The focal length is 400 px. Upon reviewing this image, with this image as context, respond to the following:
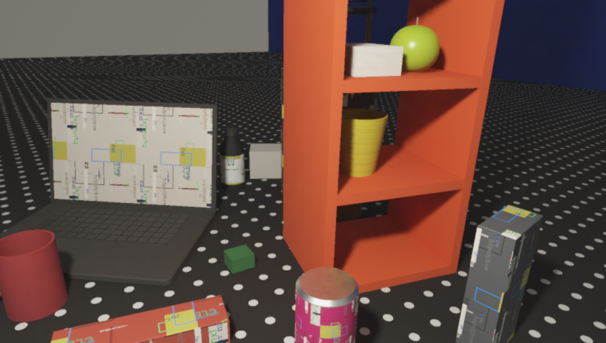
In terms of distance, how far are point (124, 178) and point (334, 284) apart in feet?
1.902

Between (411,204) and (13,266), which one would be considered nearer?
(13,266)

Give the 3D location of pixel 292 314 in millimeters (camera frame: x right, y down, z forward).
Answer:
(-14, 196, 551)

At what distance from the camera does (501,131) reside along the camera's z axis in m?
1.549

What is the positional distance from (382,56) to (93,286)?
528 mm

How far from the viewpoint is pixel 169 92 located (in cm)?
225.2

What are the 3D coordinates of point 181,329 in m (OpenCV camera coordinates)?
(-0.142, 0.185, 0.471)

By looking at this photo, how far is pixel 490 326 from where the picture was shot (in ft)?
1.481

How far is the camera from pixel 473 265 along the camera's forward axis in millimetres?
450

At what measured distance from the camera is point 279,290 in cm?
60.0

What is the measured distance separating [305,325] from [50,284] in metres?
0.361

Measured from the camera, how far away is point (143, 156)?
815 mm

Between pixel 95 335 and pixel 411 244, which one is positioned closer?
pixel 95 335

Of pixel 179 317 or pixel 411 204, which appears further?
pixel 411 204

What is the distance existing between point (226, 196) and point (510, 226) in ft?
2.057

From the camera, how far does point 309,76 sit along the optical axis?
21.26 inches

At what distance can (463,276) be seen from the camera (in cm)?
64.2
